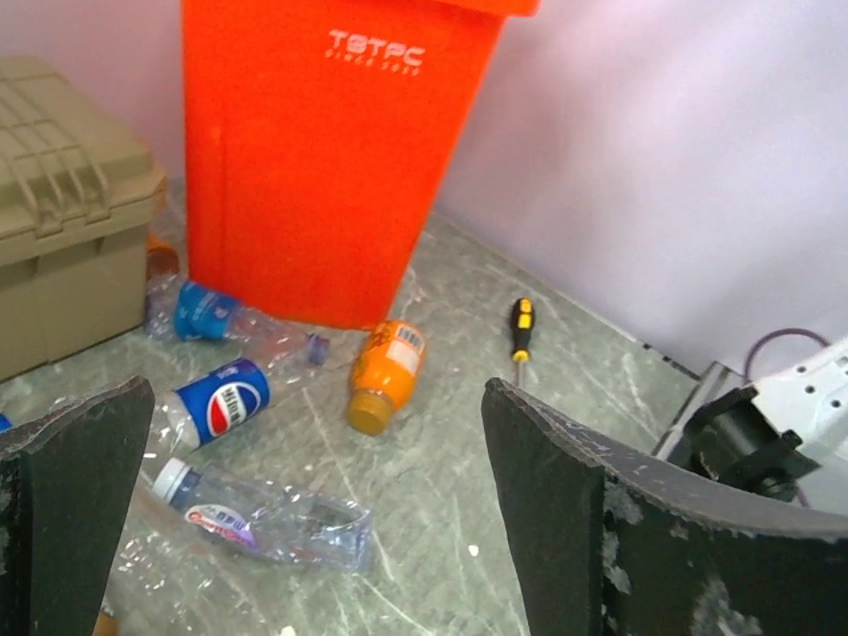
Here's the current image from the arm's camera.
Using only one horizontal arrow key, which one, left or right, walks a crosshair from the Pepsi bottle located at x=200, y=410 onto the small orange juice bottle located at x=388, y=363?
right
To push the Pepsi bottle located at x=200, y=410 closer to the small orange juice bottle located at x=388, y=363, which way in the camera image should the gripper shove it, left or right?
right
